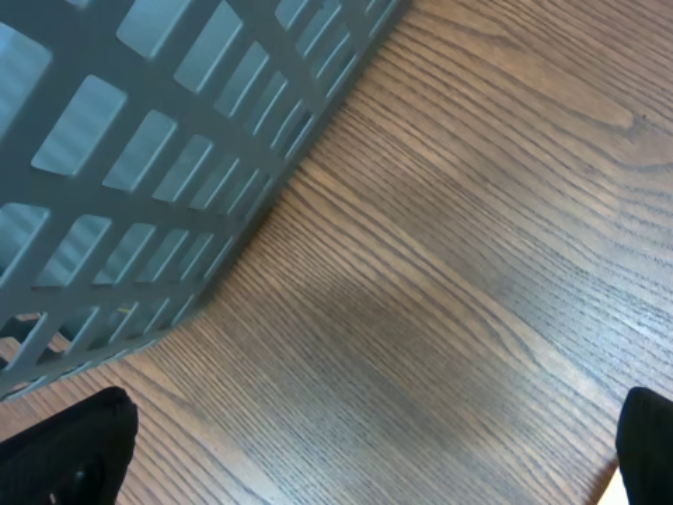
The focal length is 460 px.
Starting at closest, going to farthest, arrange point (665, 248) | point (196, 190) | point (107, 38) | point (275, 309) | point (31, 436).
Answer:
point (31, 436)
point (107, 38)
point (196, 190)
point (665, 248)
point (275, 309)

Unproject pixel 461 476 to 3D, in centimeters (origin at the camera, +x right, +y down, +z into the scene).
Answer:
(6.7, 12.0, 23.8)

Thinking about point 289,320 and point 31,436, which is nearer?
point 31,436

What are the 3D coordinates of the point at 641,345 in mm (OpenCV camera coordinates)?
(156, 48, 220)

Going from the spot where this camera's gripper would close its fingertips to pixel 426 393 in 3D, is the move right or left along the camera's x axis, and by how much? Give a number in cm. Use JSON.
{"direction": "right", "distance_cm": 4.4}

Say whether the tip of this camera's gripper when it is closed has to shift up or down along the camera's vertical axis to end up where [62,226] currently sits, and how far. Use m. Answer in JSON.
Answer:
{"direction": "up", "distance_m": 0.041}

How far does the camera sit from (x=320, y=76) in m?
0.206

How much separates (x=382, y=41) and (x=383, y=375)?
19.1 cm

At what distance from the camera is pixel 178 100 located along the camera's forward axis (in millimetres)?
136

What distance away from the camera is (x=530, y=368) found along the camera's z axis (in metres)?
0.233

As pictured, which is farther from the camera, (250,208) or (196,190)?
(250,208)

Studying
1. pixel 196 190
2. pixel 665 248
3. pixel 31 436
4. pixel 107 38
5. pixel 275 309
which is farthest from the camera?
pixel 275 309

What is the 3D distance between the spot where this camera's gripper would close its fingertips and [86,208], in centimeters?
9.8

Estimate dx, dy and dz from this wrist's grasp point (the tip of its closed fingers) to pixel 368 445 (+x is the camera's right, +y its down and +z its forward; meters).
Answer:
(0.012, 0.074, 0.159)

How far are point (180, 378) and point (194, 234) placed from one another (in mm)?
130

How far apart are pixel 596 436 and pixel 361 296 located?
14.3 centimetres

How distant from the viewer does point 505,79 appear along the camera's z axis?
0.820ft

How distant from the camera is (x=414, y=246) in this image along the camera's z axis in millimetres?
256

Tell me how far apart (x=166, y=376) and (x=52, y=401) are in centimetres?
8.7

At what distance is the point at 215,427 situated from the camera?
0.280 meters

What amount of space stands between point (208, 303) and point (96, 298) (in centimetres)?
11.9

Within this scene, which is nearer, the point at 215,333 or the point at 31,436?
the point at 31,436

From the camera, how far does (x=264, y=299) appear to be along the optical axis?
0.913 feet

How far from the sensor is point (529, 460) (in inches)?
9.04

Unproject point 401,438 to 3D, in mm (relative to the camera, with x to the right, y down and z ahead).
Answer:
(36, 103, 249)

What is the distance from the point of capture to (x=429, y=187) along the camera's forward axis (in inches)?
10.11

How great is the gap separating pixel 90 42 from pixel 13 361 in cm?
10.7
